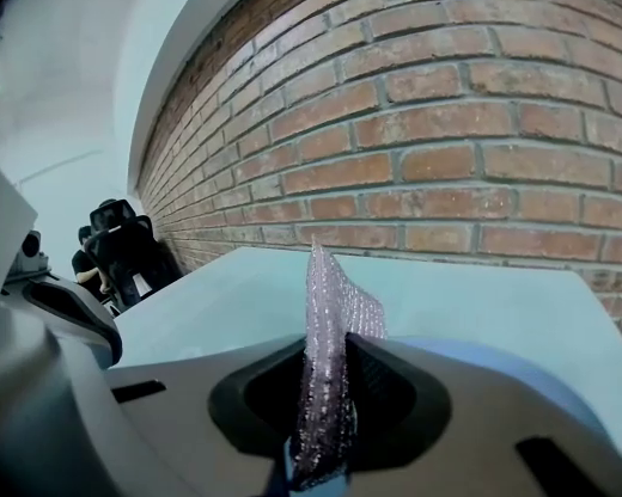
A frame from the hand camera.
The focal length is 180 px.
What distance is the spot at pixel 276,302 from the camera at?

It's about 0.260 m away.

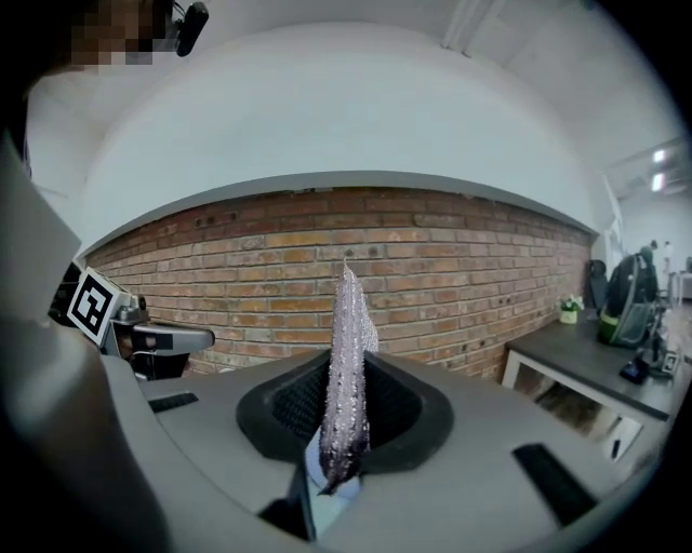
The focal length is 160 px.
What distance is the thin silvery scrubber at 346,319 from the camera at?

It's about 0.101 m away.

